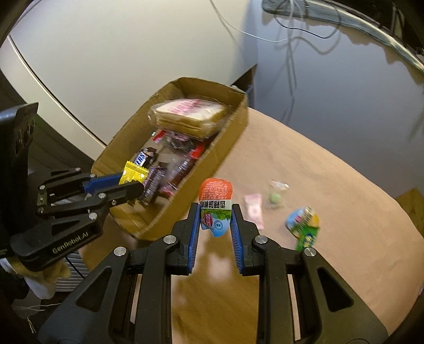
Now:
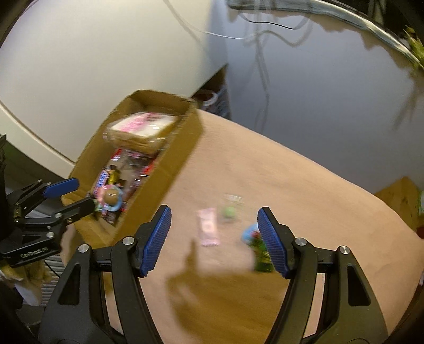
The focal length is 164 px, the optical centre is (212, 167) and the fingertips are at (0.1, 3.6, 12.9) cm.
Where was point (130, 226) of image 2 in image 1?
[172, 213]
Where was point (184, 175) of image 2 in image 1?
[229, 161]
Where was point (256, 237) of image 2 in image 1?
[299, 223]
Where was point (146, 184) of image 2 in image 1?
[199, 166]
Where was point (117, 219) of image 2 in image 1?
[155, 201]
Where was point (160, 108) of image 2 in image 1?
[203, 97]
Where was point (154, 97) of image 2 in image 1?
[198, 86]
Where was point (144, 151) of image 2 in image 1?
[195, 134]
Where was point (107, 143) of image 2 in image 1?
[148, 124]
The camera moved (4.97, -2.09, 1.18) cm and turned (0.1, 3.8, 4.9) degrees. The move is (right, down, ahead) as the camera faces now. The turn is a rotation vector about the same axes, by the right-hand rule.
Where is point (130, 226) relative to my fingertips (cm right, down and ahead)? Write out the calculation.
Match in image 1: (172, 213)
Lens distortion: too large to triangulate
Depth by eye ≈ 17.6 cm
Right of the camera ≈ -10.2 cm
Down from the camera ≈ 7.3 cm
From the fingertips = (right, down, depth) - fingertips = (-10.2, 7.3, 17.6) - (0.1, 3.6, 12.9) = (-10.3, 3.7, 4.7) cm
Between the fingers? no
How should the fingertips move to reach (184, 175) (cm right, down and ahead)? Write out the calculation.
Match in image 1: (229, 161)
Lens distortion: small
With the camera's turn undone = (229, 161) rotated by (-0.1, -3.8, -4.9) degrees = (218, 160)
Disparity in x = 218 - 184 = 34 px
Pixels from centre = 218 - 212 = 6 px
Depth = (focal length * move right - pixels from centre * move ahead) / disparity = (164 * 4.97 - 6 * 1.18) / 34 = (815.08 - 7.08) / 34 = 808 / 34 = 23.8 cm
Right of the camera = (x - centre x) * depth / focal length = (184 - 212) * 23.8 / 164 = -4.1 cm
Down from the camera = (y - centre y) * depth / focal length = (175 - 167) * 23.8 / 164 = 1.2 cm
From the fingertips = (right, down, depth) - fingertips = (-4.1, 1.2, 23.8) - (0.1, 3.6, 12.9) = (-4.2, -2.4, 10.9) cm
Between the fingers? no
